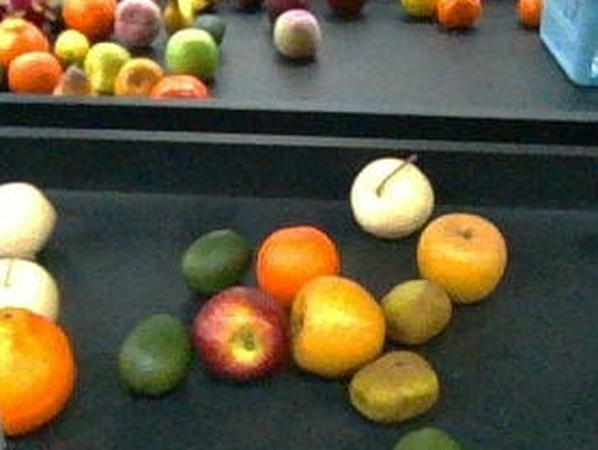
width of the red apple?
78 millimetres

